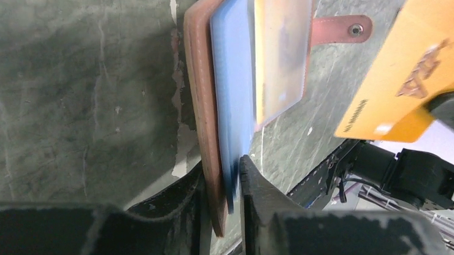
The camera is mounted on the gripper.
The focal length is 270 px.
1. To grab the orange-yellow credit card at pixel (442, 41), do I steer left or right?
In this image, the orange-yellow credit card at pixel (442, 41) sits on the gripper's right.
